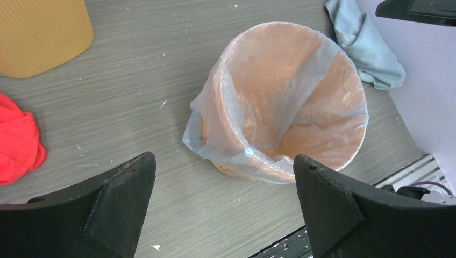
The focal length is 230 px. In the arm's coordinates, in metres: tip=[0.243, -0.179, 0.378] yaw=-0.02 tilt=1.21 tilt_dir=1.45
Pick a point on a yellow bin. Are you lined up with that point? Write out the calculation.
Yellow bin: pixel (46, 32)
Spot straight below the gripper: (177, 192)
Offset right in the image: about -0.245 m
Offset up in the image: about 0.248 m
Image right, in the arm's axes = (cos(yaw), sin(yaw)) = (cos(-0.02), sin(-0.02)) = (1.000, -0.020)
Image up, in the arm's axes = (-sin(yaw), cos(yaw)) = (0.020, 1.000)
Move = offset right * image right + offset up * image up = -0.245 * (1.000, -0.020) + 0.248 * (0.020, 1.000) = (-0.240, 0.253) m
Target = tip + move = (0.243, -0.179) + (-0.240, 0.253) = (0.003, 0.074) m
Length of the move = sqrt((-0.240)^2 + 0.253^2) = 0.349 m
Lined up (within 0.02 m)? 0.349 >= 0.02, so no
